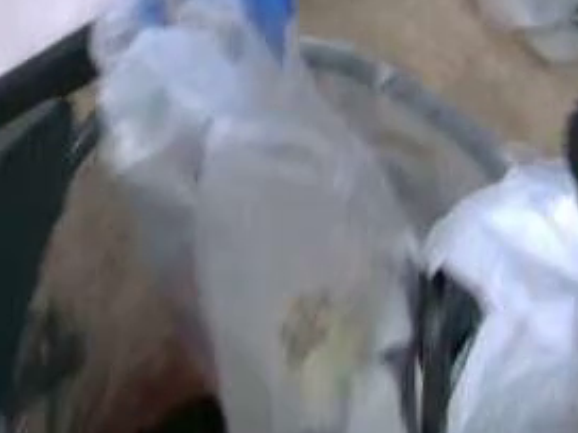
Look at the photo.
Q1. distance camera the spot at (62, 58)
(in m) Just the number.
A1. 0.563

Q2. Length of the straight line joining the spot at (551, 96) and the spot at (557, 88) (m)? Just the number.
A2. 0.012

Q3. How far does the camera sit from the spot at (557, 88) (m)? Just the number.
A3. 0.710

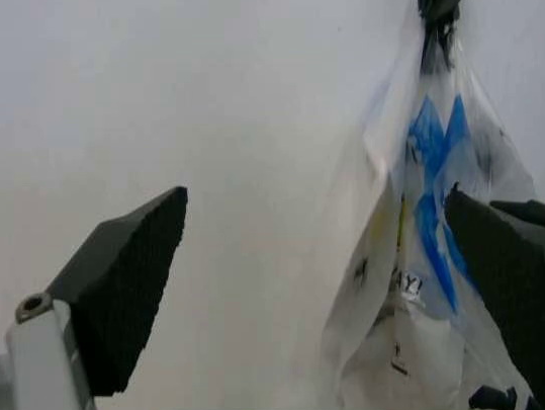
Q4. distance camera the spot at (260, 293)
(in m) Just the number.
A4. 0.483

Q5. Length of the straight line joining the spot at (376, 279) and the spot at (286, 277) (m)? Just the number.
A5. 0.132

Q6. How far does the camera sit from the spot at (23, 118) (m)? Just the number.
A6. 0.426

